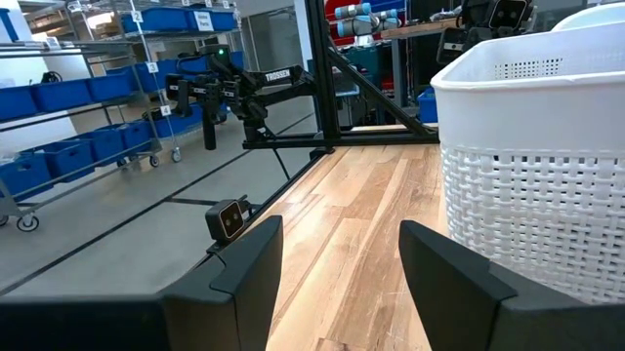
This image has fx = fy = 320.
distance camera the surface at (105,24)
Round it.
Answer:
11 feet
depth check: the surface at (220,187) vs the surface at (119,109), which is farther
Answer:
the surface at (119,109)
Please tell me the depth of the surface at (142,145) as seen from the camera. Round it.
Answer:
12 feet
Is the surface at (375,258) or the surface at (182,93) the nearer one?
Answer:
the surface at (375,258)
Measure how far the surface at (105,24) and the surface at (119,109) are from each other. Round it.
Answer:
3 feet
